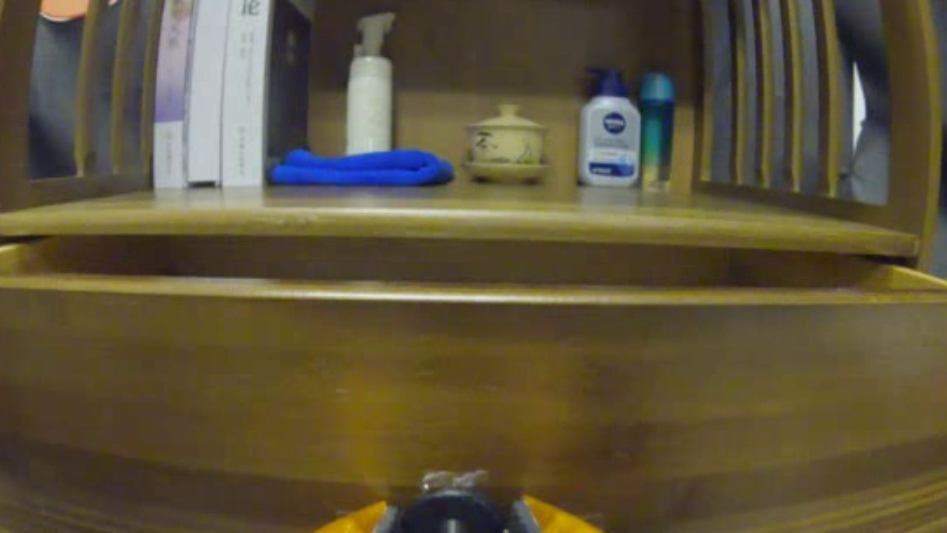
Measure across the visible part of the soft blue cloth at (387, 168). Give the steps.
Actual span ≈ 14.5 cm
Edges: (274, 168), (451, 168)
Apparent span = 451 - 274 = 177 px
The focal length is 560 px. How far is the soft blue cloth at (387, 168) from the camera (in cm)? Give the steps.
Distance from the camera = focal length * actual span / apparent span = 560 * 14.5 / 177 = 45.9 cm
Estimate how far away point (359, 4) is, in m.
0.519
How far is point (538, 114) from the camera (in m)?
0.553
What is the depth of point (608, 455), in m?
0.141
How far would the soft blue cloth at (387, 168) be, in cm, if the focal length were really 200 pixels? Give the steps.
Distance from the camera = focal length * actual span / apparent span = 200 * 14.5 / 177 = 16.4 cm
